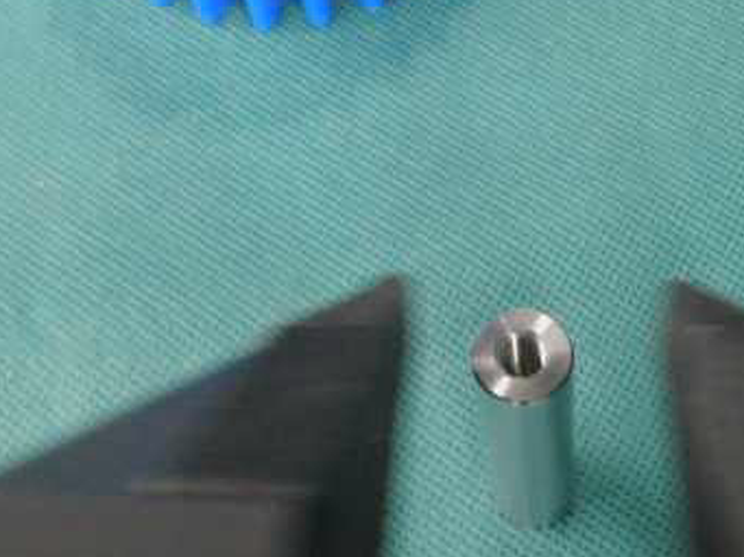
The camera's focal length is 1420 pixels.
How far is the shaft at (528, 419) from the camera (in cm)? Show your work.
Actual span ≈ 1.0 cm
Opposite edges: (485, 419), (570, 419)
Span in pixels = 570 − 485 = 85 px
Depth = focal length × actual span / span in pixels = 1420 × 1.0 / 85 = 16.7 cm
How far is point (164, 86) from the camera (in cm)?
23.4
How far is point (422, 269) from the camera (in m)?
0.218
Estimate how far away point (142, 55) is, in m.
0.237
